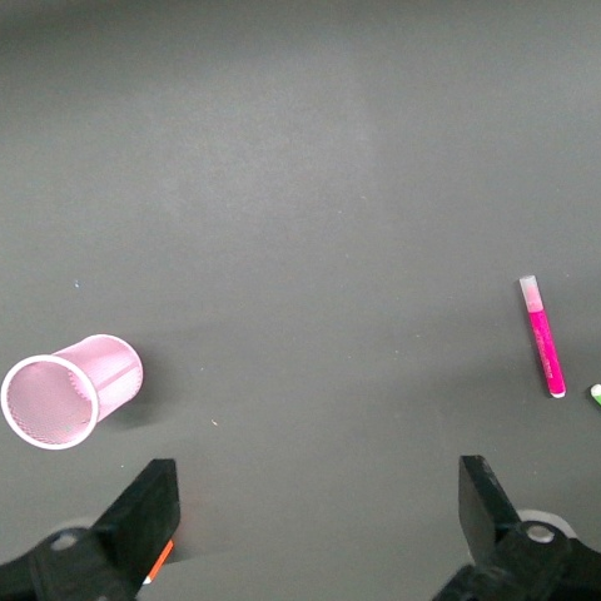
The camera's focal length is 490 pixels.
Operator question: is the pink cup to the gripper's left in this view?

yes

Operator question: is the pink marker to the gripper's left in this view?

no

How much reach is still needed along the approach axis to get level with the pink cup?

Roughly 0.323 metres.

